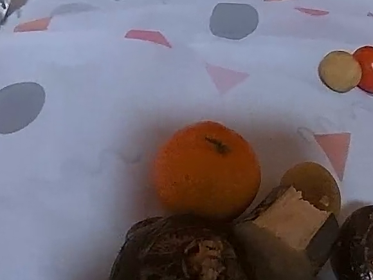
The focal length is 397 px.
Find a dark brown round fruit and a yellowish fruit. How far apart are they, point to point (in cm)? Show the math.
Dark brown round fruit: pixel (182, 275), depth: about 11.1 cm
Yellowish fruit: pixel (313, 183), depth: about 15.1 cm
Offset across the image: about 5.9 cm
Depth offset = 15.1 - 11.1 = 4.0 cm
Distance = sqrt(offset across the image^2 + depth offset^2) = sqrt(5.9^2 + 4.0^2) = 7.1 cm
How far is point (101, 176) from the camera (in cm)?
15.9
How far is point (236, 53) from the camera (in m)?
0.225
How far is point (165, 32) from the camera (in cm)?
21.4
